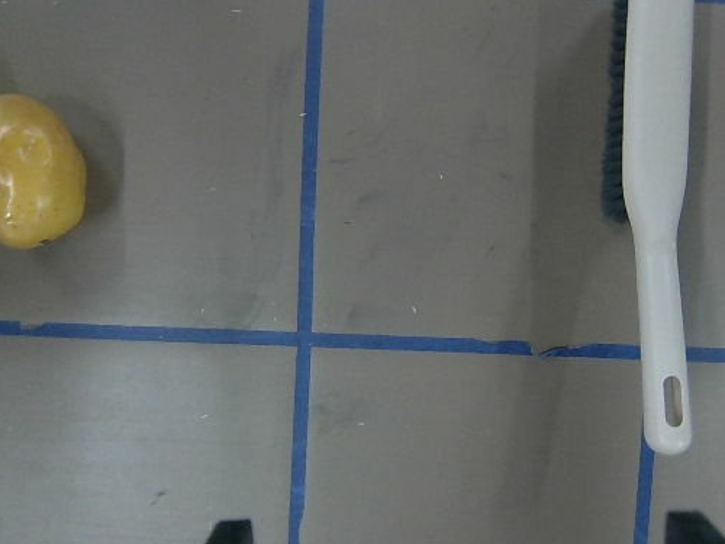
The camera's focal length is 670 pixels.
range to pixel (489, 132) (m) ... 0.442
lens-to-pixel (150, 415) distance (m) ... 0.461
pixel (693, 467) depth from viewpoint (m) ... 0.446
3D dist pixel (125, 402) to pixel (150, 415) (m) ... 0.019
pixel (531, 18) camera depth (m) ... 0.437
